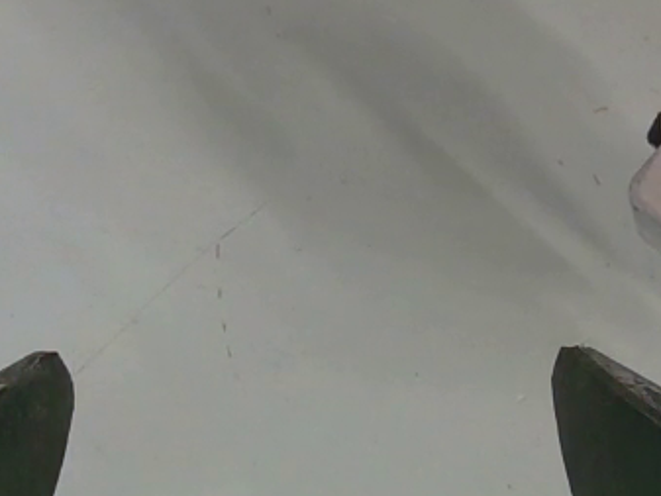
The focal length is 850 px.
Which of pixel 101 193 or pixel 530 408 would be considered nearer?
pixel 530 408

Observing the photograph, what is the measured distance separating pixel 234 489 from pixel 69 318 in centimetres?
10.2

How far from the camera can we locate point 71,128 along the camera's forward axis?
392mm

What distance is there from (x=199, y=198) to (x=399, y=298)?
0.329ft

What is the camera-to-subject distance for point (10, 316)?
14.12 inches

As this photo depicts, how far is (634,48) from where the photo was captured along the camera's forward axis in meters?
0.417

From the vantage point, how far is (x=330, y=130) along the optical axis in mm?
396

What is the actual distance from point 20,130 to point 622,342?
287 mm

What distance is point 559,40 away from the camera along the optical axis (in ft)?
1.371

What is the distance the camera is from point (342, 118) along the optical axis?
1.308 feet

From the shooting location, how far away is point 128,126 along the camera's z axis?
39.4 cm

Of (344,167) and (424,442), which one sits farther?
(344,167)

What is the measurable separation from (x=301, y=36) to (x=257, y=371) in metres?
0.168

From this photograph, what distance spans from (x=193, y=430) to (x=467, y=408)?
11.3 centimetres

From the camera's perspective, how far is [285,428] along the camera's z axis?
1.131 feet

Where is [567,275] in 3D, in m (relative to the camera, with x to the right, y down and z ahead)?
(0.104, 0.012, 0.373)

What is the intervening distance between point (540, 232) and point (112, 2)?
0.773 ft

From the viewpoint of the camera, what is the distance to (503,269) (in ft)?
1.224

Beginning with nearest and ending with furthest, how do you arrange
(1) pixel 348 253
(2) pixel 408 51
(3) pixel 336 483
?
(3) pixel 336 483, (1) pixel 348 253, (2) pixel 408 51

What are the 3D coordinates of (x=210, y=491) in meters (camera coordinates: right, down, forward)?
(-0.048, 0.097, 0.335)

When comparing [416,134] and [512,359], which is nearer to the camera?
[512,359]

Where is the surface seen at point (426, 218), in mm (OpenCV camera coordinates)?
(43, -13, 381)

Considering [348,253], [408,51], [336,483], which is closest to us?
[336,483]
